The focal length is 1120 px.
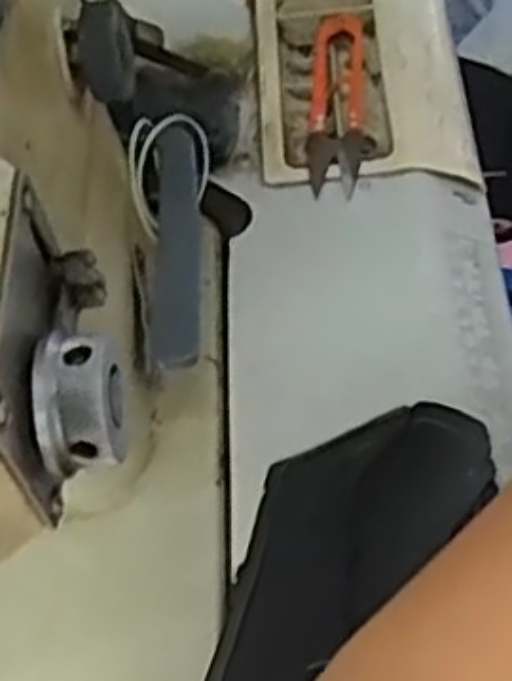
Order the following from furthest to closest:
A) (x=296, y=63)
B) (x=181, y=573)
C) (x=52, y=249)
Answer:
(x=296, y=63) > (x=181, y=573) > (x=52, y=249)

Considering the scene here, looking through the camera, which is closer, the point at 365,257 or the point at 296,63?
the point at 365,257

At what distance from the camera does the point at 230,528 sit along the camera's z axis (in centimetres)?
42.0

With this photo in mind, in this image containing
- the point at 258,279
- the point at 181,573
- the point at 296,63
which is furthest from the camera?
the point at 296,63

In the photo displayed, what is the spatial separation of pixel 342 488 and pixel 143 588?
81 millimetres

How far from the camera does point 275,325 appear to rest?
1.527 ft

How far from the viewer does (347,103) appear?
1.763 ft

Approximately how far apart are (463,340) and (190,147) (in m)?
0.141

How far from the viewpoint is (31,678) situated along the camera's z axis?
403 millimetres

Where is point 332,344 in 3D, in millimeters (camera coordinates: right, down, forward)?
(32, 1, 458)

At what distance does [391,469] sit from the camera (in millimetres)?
425

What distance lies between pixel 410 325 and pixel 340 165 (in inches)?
3.58

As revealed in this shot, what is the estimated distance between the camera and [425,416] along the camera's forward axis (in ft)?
1.416

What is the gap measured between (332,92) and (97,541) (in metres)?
0.249

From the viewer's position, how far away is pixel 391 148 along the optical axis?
0.525m

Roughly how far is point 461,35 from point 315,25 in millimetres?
374

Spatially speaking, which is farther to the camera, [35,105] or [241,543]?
[241,543]

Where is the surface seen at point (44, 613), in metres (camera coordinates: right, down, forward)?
(-0.076, 0.098, 0.417)

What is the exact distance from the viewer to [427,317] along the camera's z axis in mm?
469

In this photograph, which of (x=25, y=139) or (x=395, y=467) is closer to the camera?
(x=25, y=139)

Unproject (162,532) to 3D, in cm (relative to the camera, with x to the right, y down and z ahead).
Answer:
(-3.4, 7.1, 42.4)

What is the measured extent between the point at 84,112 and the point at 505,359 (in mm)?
200

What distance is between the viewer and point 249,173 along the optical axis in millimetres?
518
